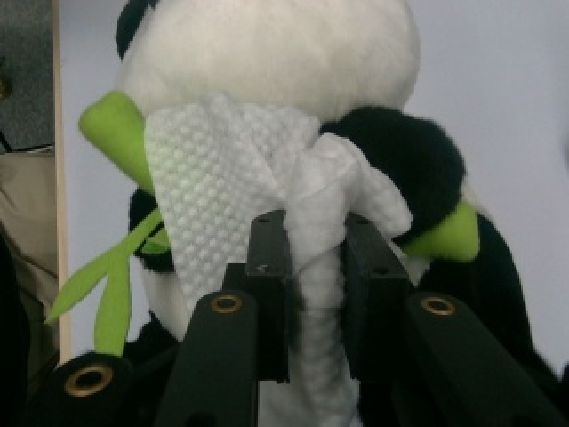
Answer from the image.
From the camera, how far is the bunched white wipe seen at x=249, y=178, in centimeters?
10.6 cm
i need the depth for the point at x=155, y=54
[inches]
5.4 in
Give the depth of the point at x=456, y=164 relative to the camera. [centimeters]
12.1 cm
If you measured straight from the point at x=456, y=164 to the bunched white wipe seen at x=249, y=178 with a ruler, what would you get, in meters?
0.065 m
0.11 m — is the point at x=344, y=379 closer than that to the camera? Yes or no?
yes
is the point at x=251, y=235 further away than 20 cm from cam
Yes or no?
no
